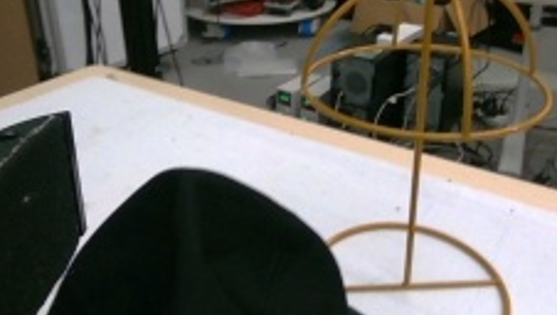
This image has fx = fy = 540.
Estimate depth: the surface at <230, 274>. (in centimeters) 26.3 cm
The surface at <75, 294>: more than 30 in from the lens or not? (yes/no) No
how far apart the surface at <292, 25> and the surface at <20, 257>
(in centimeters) 332.9 cm
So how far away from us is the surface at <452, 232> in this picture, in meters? 0.503 m
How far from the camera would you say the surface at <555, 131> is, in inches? 79.5 in
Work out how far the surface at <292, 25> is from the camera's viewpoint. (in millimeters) 3290 mm
